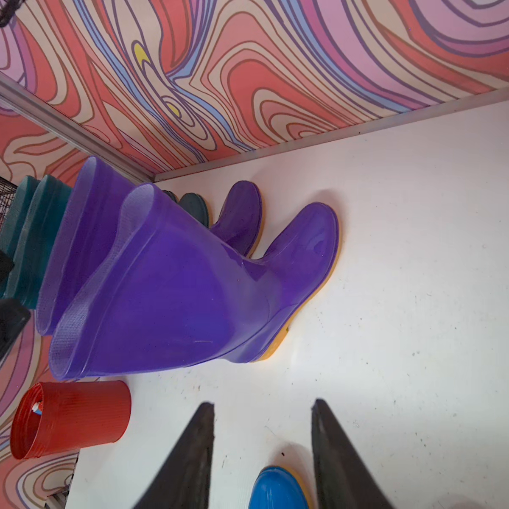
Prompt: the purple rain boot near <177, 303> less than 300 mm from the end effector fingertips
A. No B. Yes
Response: B. Yes

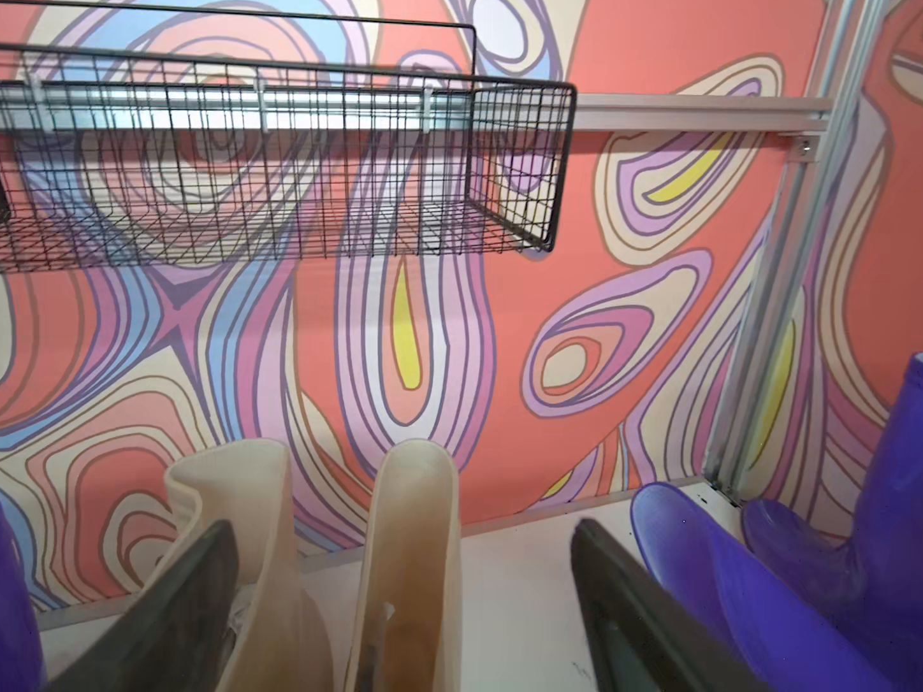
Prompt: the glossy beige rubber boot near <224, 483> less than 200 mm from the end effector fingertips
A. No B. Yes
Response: B. Yes

